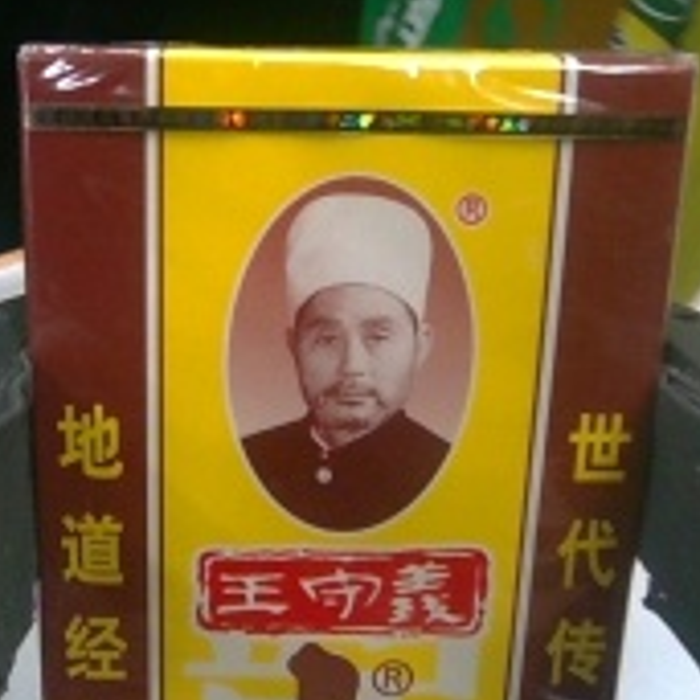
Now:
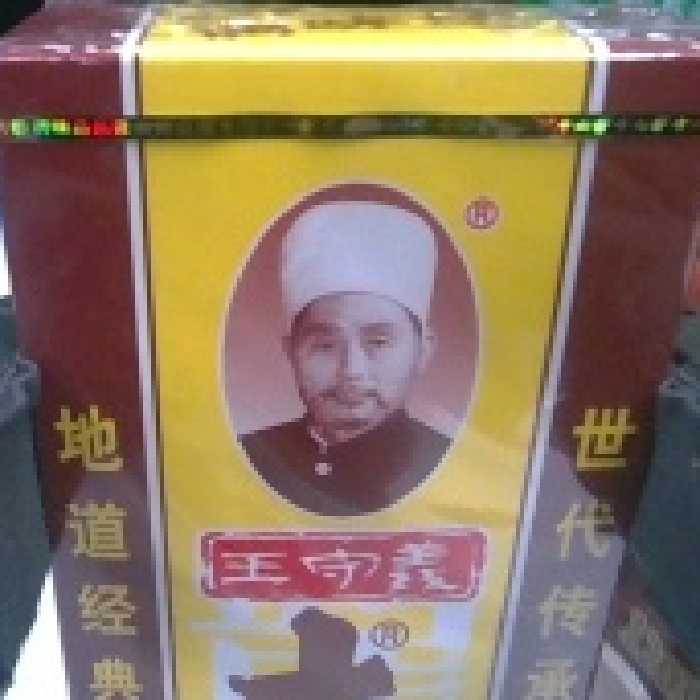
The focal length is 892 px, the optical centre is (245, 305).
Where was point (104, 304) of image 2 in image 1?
moved
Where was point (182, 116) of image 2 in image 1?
moved
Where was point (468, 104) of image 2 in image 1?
moved
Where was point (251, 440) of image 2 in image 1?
moved
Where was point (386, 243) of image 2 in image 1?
moved
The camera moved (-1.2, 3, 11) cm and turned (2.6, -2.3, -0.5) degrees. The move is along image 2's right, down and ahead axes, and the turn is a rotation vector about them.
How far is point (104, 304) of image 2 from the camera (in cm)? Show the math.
Same point in image 1: it moved, so can't triangulate
Depth by eye ~ 7.3 cm
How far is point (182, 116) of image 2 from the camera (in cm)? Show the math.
Same point in image 1: it moved, so can't triangulate
Depth by eye ~ 6.6 cm
